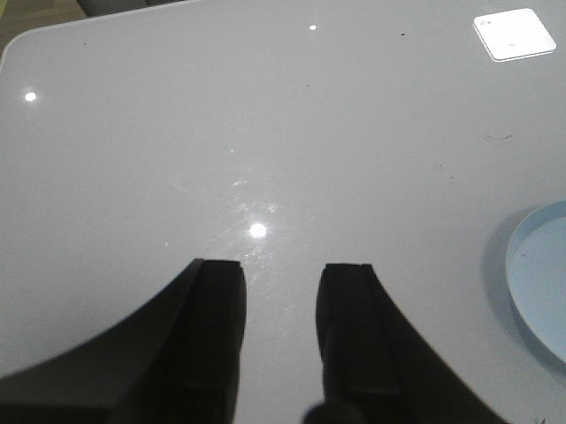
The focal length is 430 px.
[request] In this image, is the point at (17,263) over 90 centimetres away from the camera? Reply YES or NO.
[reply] NO
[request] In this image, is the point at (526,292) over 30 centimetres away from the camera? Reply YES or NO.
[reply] YES
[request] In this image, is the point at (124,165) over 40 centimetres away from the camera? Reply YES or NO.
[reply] YES
